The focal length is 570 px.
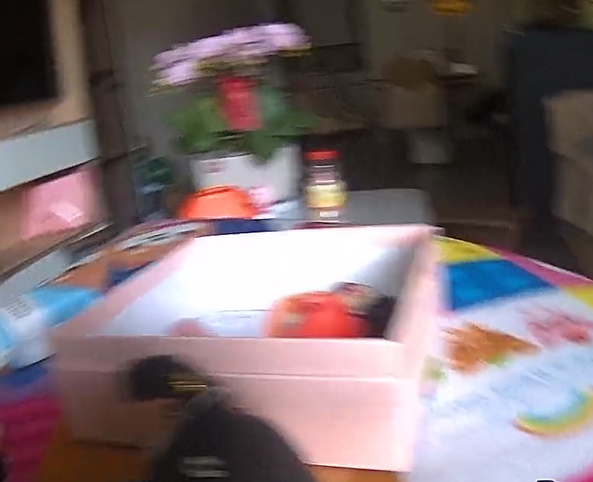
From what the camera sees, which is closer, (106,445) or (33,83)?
(106,445)

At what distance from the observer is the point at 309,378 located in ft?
0.81

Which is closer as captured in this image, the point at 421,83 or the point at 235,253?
the point at 235,253

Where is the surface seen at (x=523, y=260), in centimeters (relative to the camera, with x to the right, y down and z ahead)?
(20.9, 1.3, 49.7)

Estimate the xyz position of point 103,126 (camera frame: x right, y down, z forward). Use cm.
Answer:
(-105.5, -65.8, 296.5)

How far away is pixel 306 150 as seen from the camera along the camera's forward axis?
58.11 inches

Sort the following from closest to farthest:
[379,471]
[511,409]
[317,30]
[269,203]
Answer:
1. [379,471]
2. [511,409]
3. [269,203]
4. [317,30]

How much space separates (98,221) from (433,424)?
262.5cm

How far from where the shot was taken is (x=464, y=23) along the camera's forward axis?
16.793ft

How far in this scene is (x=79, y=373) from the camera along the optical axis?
0.29 metres

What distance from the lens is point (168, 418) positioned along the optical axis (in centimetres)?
27.8

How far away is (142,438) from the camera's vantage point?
287 millimetres

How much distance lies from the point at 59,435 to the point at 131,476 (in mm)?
79

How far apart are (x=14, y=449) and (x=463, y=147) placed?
14.514 feet

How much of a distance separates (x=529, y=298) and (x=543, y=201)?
188.6 cm

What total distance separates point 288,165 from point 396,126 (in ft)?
9.23

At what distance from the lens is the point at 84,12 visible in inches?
108.91

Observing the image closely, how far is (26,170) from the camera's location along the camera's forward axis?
227.9cm

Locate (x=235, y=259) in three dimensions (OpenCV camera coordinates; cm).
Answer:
(-4.8, 1.4, 45.1)

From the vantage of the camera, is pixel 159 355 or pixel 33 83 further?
pixel 33 83

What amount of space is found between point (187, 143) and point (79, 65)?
1541mm

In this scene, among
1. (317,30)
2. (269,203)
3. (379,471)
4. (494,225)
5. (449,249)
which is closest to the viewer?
(379,471)

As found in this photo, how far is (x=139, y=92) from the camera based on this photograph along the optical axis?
3.40 meters
